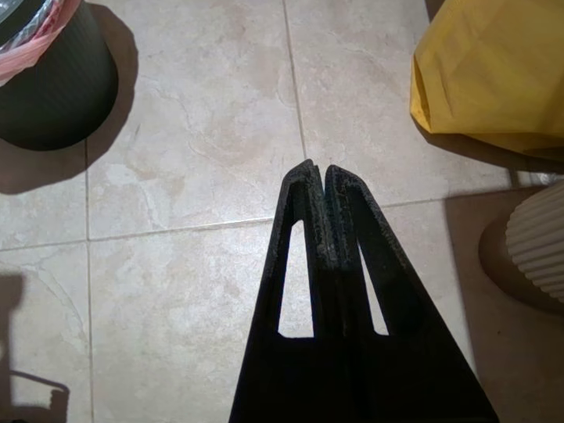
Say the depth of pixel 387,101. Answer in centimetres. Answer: 71.9 centimetres
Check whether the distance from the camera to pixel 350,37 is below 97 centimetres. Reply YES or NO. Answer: YES
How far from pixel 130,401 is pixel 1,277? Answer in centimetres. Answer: 23.7 centimetres
